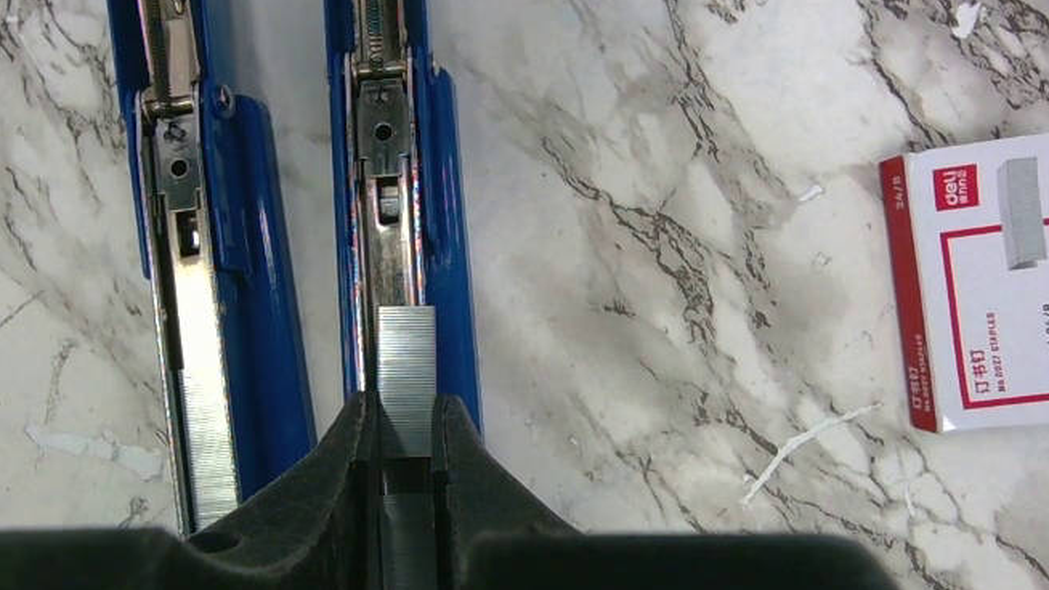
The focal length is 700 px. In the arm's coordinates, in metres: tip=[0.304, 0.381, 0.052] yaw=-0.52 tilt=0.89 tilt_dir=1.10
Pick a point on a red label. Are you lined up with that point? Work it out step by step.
Red label: at (955, 188)
Going straight down, the gripper lands at: (414, 408)
Gap right in the image ≈ 0.128 m
Gap up in the image ≈ 0.049 m
Image right, in the arm's axes = (cos(yaw), sin(yaw)) = (cos(-0.52), sin(-0.52)) = (0.868, -0.497)
Image up, in the arm's axes = (-sin(yaw), cos(yaw)) = (0.497, 0.868)
Move = gap right × image right + gap up × image up = 0.128 × (0.868, -0.497) + 0.049 × (0.497, 0.868) = (0.135, -0.021) m
Goal = tip + move = (0.304, 0.381) + (0.135, -0.021) = (0.439, 0.360) m
Length of the move = √(0.135² + (-0.021)²) = 0.137 m
Lined up (within 0.02 m)? 0.137 ≥ 0.02, so no
